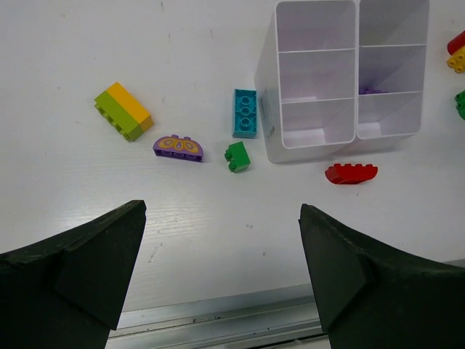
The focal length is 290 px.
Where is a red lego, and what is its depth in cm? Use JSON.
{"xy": [347, 174], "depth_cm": 37.9}
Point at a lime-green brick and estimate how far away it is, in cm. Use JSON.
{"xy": [107, 105], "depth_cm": 35.8}
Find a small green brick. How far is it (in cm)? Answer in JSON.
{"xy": [236, 154], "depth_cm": 36.6}
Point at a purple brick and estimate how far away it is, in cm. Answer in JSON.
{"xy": [175, 147], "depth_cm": 35.7}
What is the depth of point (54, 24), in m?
0.406
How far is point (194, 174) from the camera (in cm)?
38.4
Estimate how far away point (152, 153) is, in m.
0.383
